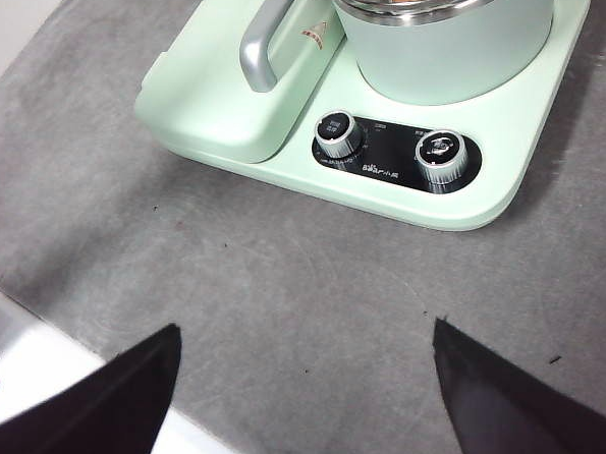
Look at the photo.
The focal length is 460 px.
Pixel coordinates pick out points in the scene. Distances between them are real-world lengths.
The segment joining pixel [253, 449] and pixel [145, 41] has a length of 562 mm.
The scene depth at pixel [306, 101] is 398 mm.
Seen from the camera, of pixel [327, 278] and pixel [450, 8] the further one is pixel [327, 278].
